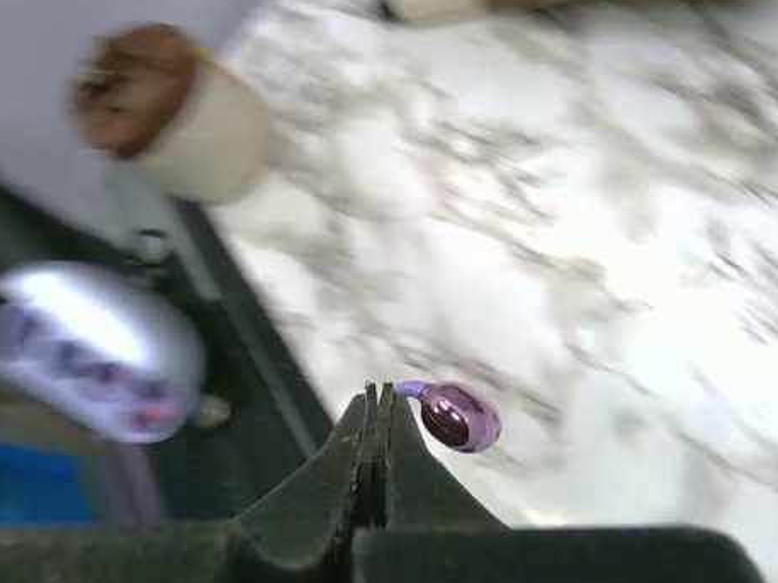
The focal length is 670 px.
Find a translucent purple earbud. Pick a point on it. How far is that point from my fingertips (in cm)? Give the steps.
Where the fingertips would meet: pixel (381, 411), depth ≈ 14.9 cm
Translucent purple earbud: pixel (459, 417), depth ≈ 13.8 cm
Ahead = object depth - fingertip depth = 13.8 - 14.9 = -1.1 cm
Right of the fingertips ≈ 1.7 cm
Down from the fingertips ≈ 0.0 cm
Straight-line distance = sqrt(ahead^2 + right^2 + down^2) = sqrt((-1.1)^2 + 1.7^2 + 0.0^2) = 2.0 cm
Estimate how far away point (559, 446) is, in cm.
34.6
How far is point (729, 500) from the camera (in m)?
0.295
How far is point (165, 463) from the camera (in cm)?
51.2
